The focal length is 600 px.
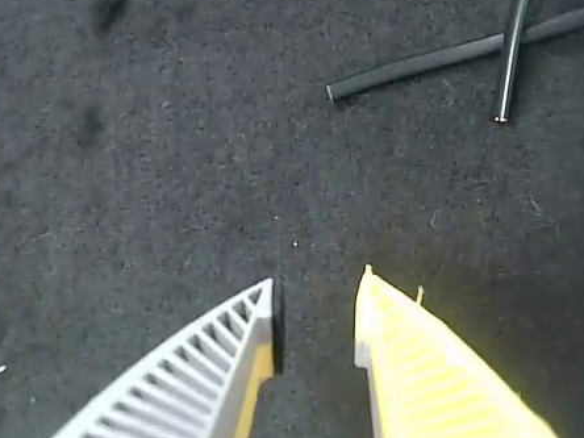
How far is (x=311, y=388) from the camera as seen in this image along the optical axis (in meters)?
0.155

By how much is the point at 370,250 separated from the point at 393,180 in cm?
2.0

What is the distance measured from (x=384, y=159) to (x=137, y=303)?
0.080 meters

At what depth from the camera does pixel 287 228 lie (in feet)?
0.545

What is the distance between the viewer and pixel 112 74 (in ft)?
0.625

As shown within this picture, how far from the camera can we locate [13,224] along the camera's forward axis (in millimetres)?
186

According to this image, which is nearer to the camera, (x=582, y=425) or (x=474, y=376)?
(x=474, y=376)

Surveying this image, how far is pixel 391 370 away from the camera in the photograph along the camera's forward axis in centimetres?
10.2

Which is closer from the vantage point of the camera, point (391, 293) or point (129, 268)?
point (391, 293)

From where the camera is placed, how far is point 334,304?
15.9 centimetres

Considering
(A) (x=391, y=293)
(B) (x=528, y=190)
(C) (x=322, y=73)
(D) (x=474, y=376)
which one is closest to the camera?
(D) (x=474, y=376)

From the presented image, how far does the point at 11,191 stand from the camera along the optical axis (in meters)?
0.189

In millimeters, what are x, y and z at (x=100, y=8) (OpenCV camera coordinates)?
(-63, -70, 198)

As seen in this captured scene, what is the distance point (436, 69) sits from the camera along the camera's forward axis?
0.167 m

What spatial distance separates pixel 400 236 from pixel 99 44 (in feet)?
0.380

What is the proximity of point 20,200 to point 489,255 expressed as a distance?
13.9cm

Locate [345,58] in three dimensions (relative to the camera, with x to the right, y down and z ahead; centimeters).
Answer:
(1.6, -4.7, 17.4)

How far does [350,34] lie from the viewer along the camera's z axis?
0.176m

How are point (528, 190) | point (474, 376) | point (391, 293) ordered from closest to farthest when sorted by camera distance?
point (474, 376), point (391, 293), point (528, 190)

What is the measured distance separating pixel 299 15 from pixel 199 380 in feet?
0.406

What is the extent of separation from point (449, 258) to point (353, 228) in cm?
2.6

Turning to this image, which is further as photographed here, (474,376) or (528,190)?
(528,190)

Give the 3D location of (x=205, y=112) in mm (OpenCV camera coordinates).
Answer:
(-26, -32, 180)
